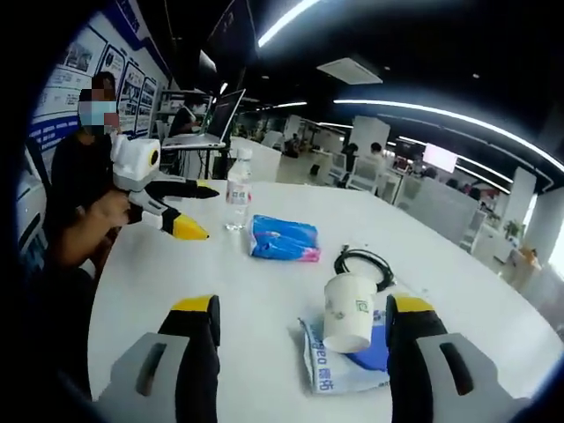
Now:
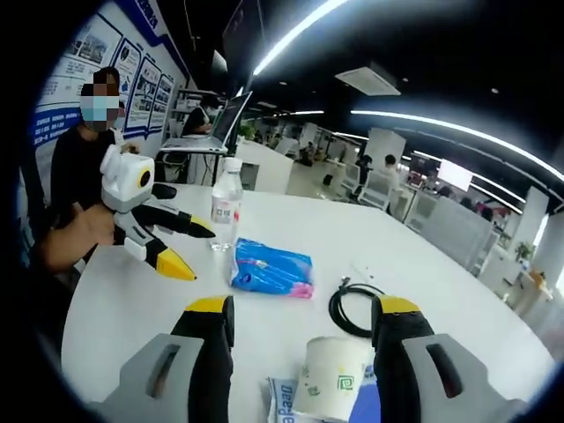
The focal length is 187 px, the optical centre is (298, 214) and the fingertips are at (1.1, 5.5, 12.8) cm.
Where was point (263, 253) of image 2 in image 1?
[276, 225]
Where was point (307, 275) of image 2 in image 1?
[314, 241]
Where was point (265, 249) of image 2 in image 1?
[277, 222]
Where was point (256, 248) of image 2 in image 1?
[270, 222]
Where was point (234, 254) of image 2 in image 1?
[252, 228]
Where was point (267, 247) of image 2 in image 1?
[278, 220]
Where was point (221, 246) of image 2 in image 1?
[236, 226]
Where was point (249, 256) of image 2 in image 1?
[264, 229]
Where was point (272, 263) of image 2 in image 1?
[284, 233]
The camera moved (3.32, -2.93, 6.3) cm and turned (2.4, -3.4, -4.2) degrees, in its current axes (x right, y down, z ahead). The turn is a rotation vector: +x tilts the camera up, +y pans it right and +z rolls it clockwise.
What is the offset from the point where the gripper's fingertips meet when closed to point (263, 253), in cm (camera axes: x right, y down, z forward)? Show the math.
Same point in image 1: (276, 225)
Lens distortion: small
With the camera's turn undone = (276, 225) rotated by (-2.4, 3.4, 4.2) degrees = (286, 232)
Shift in x = 286 - 263 = 23 px
Pixels from centre = 286 - 298 = -12 px
Depth = (focal length × move right - pixels from centre × move ahead) / shift = (187 × 3.32 - (-12) × 6.3) / 23 = (620.84 - (-75.6)) / 23 = 696.44 / 23 = 30.3 cm
Right of the camera ≈ -5.8 cm
Down from the camera ≈ 6.4 cm
From the fingertips = (right, down, depth) - fingertips = (-5.8, 6.4, 30.3) - (1.1, 5.5, 12.8) = (-6.9, 0.9, 17.5) cm
Between the fingers? no
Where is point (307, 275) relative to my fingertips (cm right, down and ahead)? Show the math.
Same point in image 1: (314, 241)
Lens distortion: too large to triangulate
Depth by eye ≈ 29.5 cm
Right of the camera ≈ 1.3 cm
Down from the camera ≈ 9.9 cm
From the fingertips = (right, down, depth) - fingertips = (1.3, 9.9, 29.5) - (1.1, 5.5, 12.8) = (0.2, 4.4, 16.7) cm
Between the fingers? no
